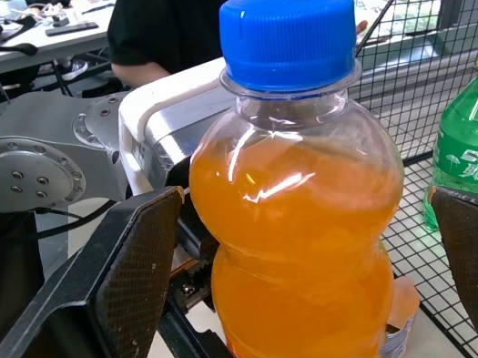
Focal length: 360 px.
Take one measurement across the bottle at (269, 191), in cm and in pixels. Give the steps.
Real size: about 5.3 cm
Edge pixels: (191, 191), (401, 191)
Size in the image = 401 - 191 = 210 px
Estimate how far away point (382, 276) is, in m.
0.113
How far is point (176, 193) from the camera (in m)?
0.096
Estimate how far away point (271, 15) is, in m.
0.062
